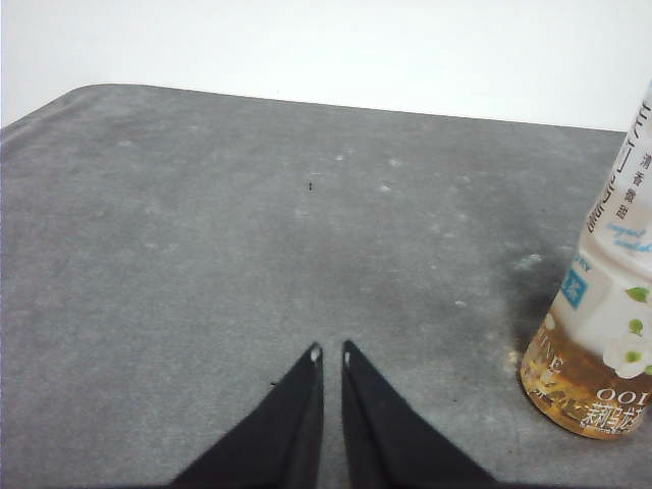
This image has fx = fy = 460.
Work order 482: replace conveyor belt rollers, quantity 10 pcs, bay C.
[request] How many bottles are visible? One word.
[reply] One
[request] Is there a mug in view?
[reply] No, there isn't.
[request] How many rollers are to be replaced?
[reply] 10 pcs
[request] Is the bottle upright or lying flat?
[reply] Upright, leaning in view
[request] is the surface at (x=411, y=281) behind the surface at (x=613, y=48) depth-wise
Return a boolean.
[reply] False
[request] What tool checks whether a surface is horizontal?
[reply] A spirit level
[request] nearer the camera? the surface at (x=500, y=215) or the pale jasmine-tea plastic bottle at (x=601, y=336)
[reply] The pale jasmine-tea plastic bottle at (x=601, y=336)
